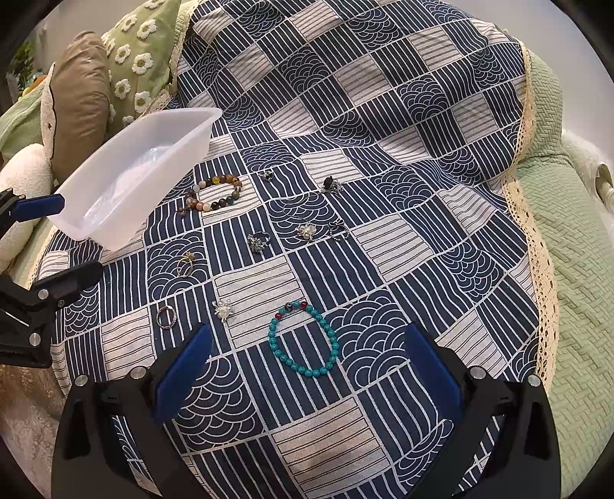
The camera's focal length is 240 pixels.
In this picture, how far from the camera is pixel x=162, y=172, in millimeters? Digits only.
232
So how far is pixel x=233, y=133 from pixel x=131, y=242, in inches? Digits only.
10.5
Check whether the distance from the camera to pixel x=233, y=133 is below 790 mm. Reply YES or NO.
YES
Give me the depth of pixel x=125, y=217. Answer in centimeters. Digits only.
20.0
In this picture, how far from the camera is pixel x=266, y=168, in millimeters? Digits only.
310
